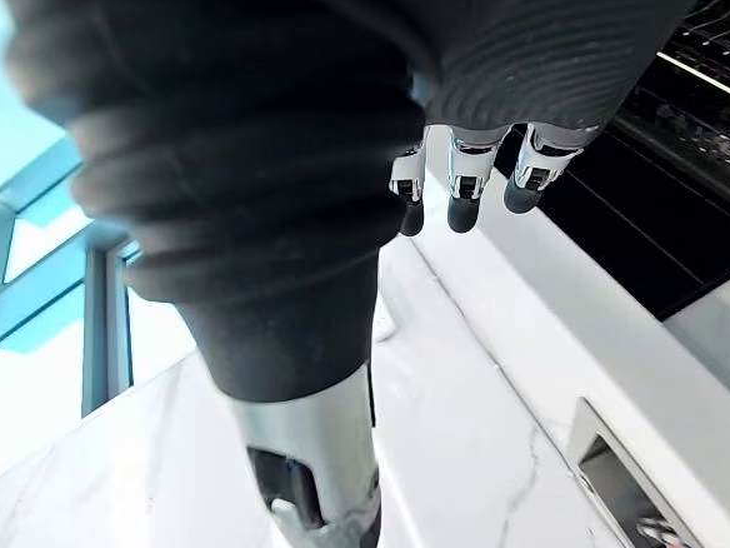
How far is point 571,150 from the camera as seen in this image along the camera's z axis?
11.6cm

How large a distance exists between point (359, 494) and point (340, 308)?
0.132ft

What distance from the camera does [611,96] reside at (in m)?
0.086

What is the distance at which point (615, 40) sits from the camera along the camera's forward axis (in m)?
0.070

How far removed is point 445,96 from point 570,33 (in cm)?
2.3

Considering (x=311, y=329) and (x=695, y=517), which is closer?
(x=311, y=329)

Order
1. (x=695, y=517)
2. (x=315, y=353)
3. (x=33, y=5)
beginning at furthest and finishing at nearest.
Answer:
1. (x=695, y=517)
2. (x=315, y=353)
3. (x=33, y=5)

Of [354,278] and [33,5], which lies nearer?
[33,5]

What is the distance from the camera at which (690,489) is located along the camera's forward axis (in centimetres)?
22.3

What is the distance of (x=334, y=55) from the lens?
5.3cm

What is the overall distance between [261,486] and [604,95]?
0.111m

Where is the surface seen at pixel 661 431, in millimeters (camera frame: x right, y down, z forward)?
(188, 100, 232)

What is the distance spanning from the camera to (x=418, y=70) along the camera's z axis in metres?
0.063

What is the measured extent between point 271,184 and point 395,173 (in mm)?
103

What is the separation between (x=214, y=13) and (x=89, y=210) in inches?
1.28

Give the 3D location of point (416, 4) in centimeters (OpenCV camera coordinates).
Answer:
(0.7, -3.9, 5.6)

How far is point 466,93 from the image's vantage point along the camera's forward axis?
80mm

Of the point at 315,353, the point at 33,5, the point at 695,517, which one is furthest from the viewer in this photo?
the point at 695,517

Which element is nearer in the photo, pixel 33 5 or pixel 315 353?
pixel 33 5

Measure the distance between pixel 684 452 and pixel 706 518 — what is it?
4.1 centimetres

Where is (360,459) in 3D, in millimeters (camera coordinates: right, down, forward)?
(-1, 37, 74)

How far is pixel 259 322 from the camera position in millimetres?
60

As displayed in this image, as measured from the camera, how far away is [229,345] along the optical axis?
0.207 ft
